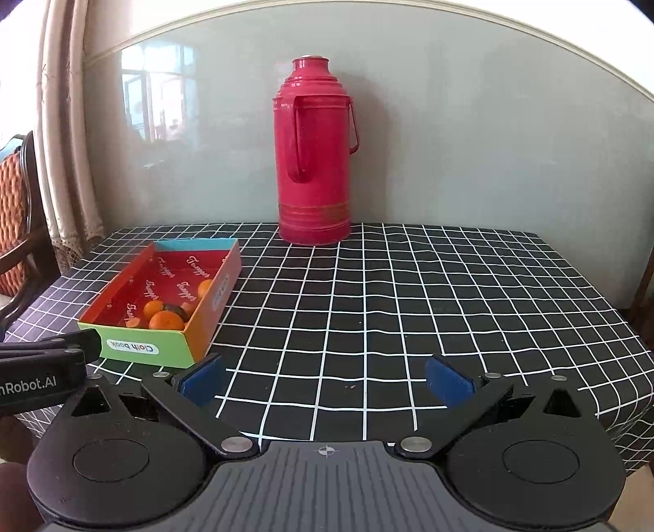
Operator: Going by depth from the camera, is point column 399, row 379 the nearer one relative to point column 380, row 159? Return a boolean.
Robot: true
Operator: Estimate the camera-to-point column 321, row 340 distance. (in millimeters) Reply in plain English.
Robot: It's roughly 353 mm from the lens.
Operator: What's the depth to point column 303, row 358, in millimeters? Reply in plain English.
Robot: The depth is 327 mm.
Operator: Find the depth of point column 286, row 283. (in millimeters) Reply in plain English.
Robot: Roughly 463 mm.
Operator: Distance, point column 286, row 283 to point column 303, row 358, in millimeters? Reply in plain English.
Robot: They're about 162 mm apart.
